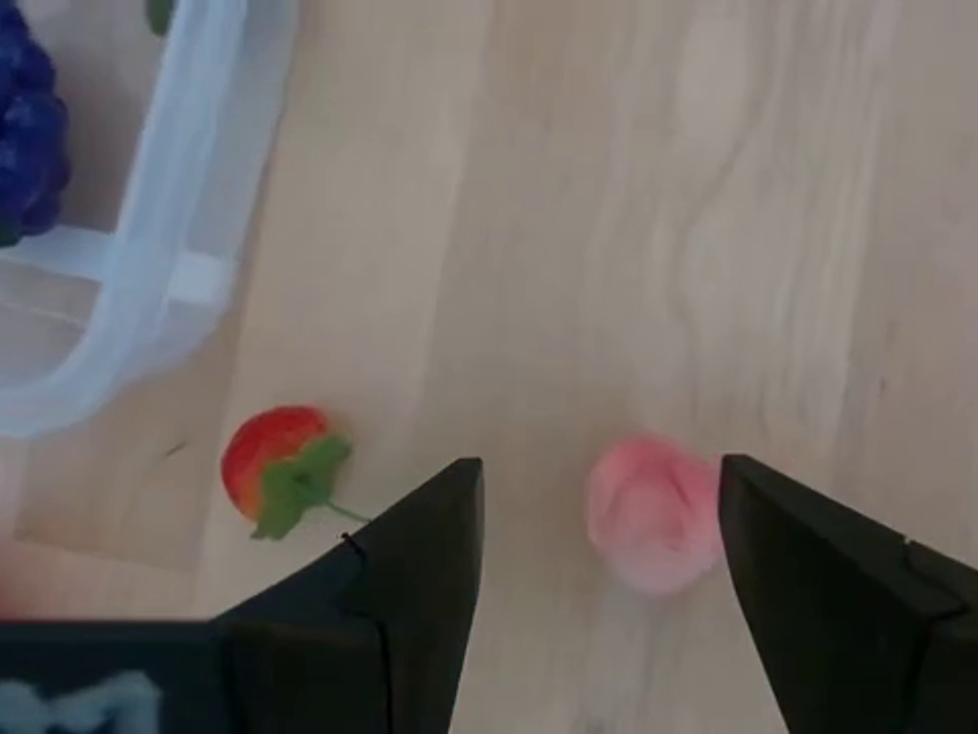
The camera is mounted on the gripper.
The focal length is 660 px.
Query: What horizontal direction, left or right, takes the small pink fruit at (653, 510) to the tiny strawberry at (280, 469) in this picture?
Result: left
Query: Gripper should close in on the small pink fruit at (653, 510). Down or up in the image?
Result: down
